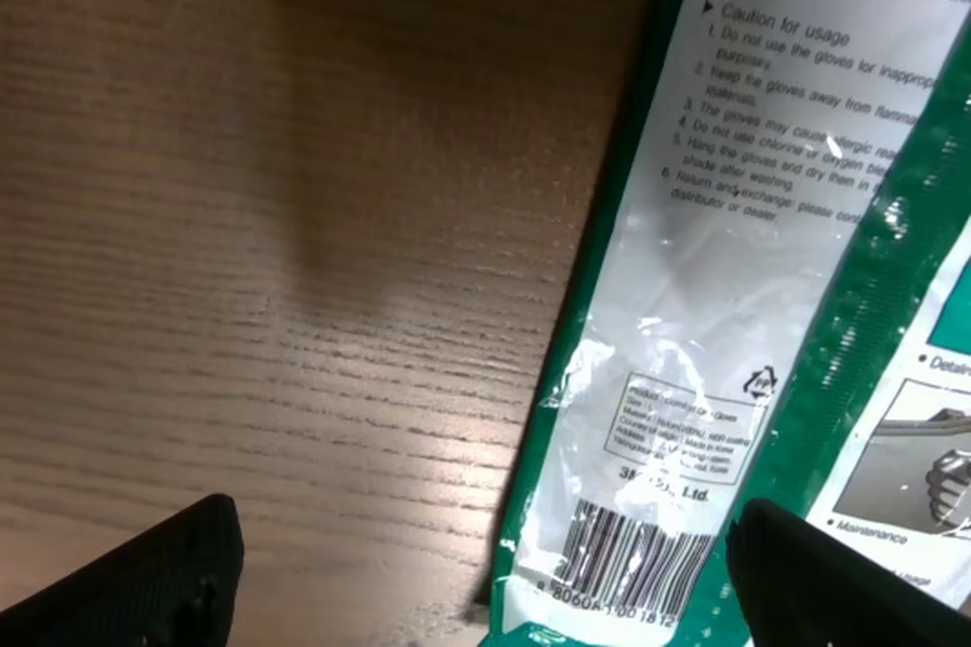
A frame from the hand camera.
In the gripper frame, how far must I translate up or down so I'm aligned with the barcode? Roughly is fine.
0.06 metres down
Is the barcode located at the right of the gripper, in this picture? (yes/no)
yes
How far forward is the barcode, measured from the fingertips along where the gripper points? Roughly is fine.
0.04 metres
